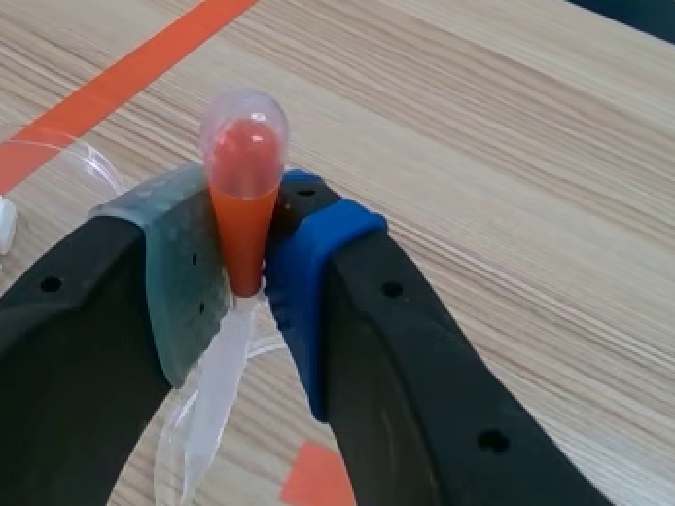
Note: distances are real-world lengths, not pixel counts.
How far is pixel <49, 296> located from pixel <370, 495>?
It comes to 4.0 centimeters.

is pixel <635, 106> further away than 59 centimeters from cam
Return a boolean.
False

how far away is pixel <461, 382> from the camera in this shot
7.2 centimeters, roughly.

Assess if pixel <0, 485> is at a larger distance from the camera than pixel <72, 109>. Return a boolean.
False

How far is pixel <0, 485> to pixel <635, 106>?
34.2 centimeters or so.

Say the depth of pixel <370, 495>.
Estimated at 8.4 centimeters.

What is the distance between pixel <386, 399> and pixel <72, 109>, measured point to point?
Around 25.8 centimeters.

